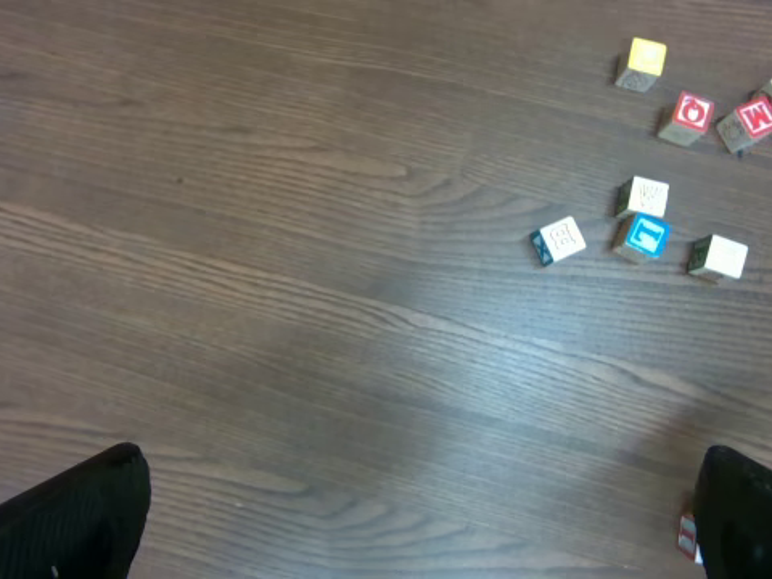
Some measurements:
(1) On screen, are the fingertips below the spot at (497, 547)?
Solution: No.
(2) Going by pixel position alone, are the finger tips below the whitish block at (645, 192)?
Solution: Yes.
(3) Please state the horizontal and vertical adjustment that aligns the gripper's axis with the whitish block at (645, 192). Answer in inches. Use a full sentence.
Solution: To line the gripper up with the whitish block at (645, 192) in its own frame, it should move 7.6 in to the right and 1.8 in down.
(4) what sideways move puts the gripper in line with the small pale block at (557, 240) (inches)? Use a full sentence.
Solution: The side-to-side move that centers the gripper on the small pale block at (557, 240) is 4.6 in to the right.
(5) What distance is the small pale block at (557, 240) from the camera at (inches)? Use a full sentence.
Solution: Looking through the camera, the small pale block at (557, 240) is about 16.9 in away.
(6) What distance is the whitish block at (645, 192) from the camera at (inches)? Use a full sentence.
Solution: Looking through the camera, the whitish block at (645, 192) is about 17.1 in away.
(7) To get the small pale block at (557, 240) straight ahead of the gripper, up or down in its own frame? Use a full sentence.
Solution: In the tool frame, the vertical direction toward the small pale block at (557, 240) is down.
